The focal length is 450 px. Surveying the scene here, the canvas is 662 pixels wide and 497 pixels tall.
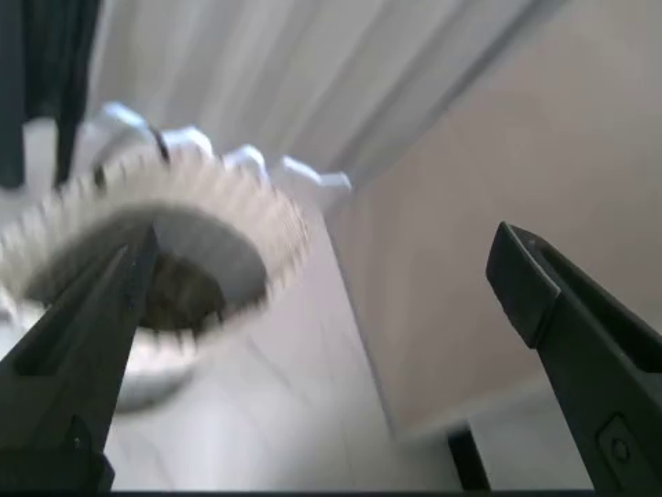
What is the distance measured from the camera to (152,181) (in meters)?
0.816

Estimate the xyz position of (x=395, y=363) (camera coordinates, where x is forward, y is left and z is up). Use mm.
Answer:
(1319, -184, -337)

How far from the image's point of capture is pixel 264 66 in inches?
51.08

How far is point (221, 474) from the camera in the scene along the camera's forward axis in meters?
0.955

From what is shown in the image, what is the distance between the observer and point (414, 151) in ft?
4.544

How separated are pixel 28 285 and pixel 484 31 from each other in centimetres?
134.6

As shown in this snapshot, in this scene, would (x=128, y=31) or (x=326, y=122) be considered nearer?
(x=128, y=31)

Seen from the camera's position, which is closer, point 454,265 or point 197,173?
point 197,173

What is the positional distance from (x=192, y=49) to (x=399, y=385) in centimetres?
112.1

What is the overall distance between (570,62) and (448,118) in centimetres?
32.4

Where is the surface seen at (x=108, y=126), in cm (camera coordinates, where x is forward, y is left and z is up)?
(127.6, 67.1, 36.9)

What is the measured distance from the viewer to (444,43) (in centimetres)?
137.1

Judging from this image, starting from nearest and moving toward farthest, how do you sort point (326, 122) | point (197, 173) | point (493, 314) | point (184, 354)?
point (184, 354)
point (197, 173)
point (493, 314)
point (326, 122)

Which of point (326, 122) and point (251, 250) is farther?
point (326, 122)

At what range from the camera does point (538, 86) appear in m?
1.127

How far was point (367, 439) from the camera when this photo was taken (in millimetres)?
1235

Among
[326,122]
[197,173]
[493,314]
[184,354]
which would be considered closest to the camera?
[184,354]

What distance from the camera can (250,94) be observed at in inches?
53.88

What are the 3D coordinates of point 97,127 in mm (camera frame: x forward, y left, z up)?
(1252, 693, 359)

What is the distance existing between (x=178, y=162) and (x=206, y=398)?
55.4 centimetres

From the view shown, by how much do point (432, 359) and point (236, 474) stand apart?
0.580 metres

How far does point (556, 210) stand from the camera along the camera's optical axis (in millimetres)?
1031

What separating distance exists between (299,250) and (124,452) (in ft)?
1.781
